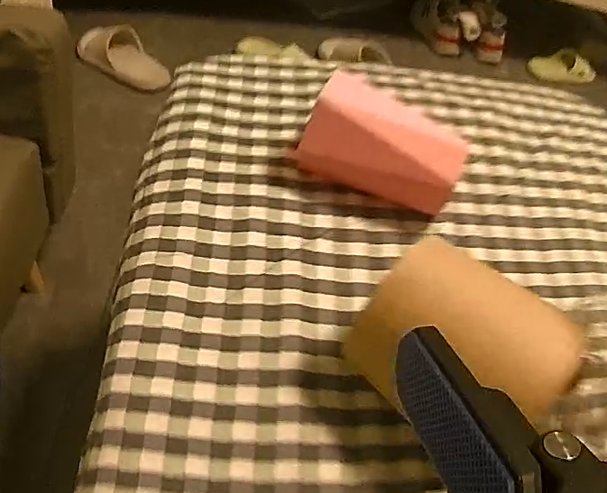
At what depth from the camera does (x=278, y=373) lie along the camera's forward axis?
269mm

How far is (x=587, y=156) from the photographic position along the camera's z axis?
0.42m

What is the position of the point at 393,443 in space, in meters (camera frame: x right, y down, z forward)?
(0.046, 0.096, 0.256)

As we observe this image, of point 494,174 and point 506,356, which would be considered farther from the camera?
point 494,174

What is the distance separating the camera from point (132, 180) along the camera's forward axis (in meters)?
1.01

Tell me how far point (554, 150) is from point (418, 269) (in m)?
0.25

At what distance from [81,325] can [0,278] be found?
0.24 meters

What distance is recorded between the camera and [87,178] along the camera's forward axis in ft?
3.26

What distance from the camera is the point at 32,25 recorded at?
1.853ft

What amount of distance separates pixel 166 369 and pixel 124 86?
3.462 ft

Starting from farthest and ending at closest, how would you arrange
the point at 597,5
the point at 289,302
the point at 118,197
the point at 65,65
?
1. the point at 597,5
2. the point at 118,197
3. the point at 65,65
4. the point at 289,302

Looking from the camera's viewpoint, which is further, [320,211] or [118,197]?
[118,197]

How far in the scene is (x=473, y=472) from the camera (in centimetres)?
8.6

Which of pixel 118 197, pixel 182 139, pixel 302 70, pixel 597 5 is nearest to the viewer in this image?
pixel 182 139

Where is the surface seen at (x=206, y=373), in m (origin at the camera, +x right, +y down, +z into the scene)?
(-0.045, 0.063, 0.264)

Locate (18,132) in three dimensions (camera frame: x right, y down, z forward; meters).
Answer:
(-0.367, -0.144, 0.641)

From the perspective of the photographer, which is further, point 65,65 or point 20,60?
point 65,65

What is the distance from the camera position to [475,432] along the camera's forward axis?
87mm

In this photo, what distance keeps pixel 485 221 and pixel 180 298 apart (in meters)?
0.20

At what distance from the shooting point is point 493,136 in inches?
16.17

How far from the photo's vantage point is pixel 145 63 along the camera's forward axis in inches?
46.80

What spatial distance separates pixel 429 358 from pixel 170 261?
215 mm

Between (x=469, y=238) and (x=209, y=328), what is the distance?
172mm
